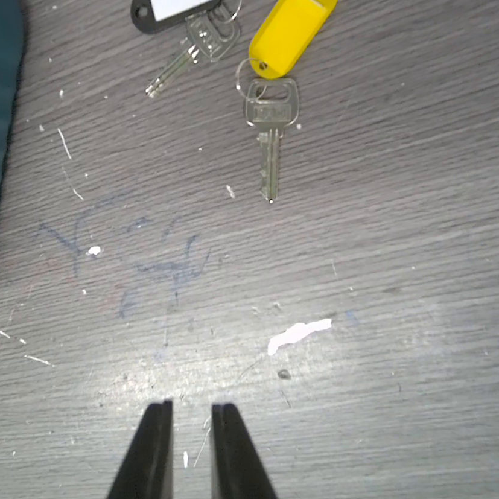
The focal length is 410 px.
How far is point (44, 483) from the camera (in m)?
0.250
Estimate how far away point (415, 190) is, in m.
0.177
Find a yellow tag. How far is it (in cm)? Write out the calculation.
Location: (306, 3)
Edge pixels: (273, 8), (313, 36)
Size in pixels = √((313 − 273)² + (36 − 8)²) = 49 px
True size ≈ 2.2 cm
Depth = focal length × true size / size in pixels = 410 × 2.2 / 49 = 18.4 cm
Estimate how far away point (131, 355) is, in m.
0.224
